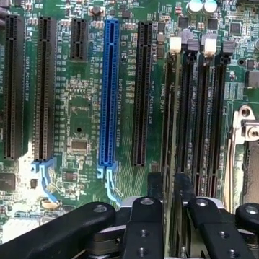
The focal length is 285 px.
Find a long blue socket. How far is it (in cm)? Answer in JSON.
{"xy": [108, 91], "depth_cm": 17.5}
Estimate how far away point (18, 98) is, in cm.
17.5
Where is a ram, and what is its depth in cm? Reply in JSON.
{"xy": [171, 134], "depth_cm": 18.1}
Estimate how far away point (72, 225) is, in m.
0.090
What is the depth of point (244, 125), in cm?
18.0
